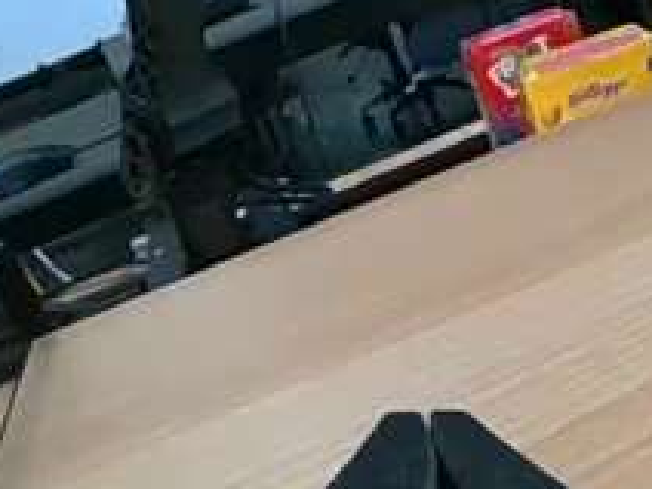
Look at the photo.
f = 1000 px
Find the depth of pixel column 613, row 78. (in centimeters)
Roughly 53.4 cm.
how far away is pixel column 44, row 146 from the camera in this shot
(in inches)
53.3 in, roughly.
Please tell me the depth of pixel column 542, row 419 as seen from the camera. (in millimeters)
Somewhere near 166 mm.
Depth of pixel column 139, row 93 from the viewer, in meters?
Estimated at 0.703 m.
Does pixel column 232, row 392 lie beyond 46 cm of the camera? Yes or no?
No
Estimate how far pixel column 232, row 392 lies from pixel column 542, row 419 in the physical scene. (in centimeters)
Estimated: 7.8 cm.
